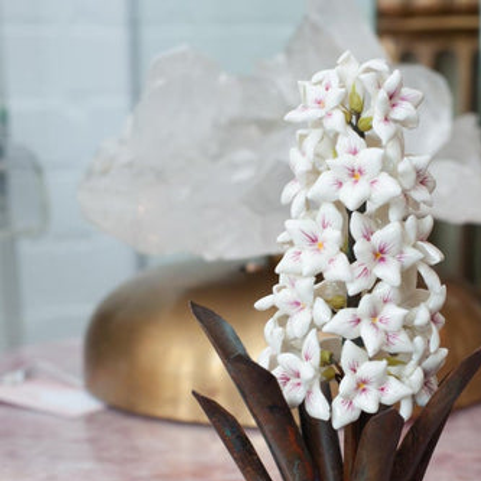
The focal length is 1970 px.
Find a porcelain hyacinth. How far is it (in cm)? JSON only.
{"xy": [357, 252], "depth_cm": 79.8}
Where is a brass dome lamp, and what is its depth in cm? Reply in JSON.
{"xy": [185, 361], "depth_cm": 117.9}
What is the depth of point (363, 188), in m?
0.796
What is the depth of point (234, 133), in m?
1.209
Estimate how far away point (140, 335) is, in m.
1.200
